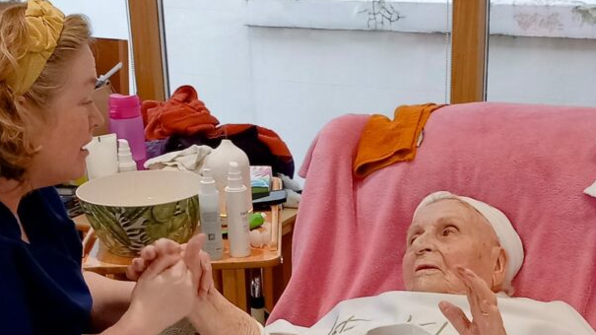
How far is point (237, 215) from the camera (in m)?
1.812
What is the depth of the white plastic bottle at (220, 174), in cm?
195.9
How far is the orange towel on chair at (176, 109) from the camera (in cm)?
254.9
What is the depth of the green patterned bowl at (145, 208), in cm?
181.3
